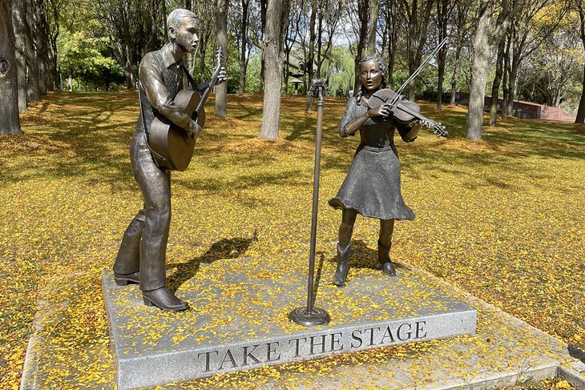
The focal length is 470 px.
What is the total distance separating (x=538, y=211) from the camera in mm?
9383

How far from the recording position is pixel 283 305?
426 cm

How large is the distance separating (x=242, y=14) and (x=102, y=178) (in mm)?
30729

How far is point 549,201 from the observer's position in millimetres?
10367

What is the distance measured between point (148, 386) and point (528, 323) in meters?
3.59

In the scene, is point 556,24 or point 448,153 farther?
point 556,24

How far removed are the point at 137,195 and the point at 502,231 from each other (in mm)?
6797

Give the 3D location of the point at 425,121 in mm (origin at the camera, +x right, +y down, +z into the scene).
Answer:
(1149, -635, 4070)

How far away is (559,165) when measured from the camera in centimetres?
1560

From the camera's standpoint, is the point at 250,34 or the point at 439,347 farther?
the point at 250,34

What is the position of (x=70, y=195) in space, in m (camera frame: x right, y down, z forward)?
(-4.29, 0.02, 9.16)

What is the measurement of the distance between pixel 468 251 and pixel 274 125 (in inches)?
387

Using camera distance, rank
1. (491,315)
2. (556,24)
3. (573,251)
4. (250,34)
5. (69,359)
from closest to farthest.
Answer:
(69,359), (491,315), (573,251), (556,24), (250,34)

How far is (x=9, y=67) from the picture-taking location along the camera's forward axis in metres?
13.0

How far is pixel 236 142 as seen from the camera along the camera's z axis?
51.5ft

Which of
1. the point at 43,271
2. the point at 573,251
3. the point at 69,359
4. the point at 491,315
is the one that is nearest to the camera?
the point at 69,359

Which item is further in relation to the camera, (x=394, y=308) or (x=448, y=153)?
(x=448, y=153)

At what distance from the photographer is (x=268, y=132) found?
15805 mm

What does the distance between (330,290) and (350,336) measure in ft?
2.71

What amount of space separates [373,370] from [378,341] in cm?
36

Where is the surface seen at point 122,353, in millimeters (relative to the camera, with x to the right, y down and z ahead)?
(-1203, 1121, 3340)

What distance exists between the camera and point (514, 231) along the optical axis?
796 cm

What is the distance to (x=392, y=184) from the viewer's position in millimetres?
4688
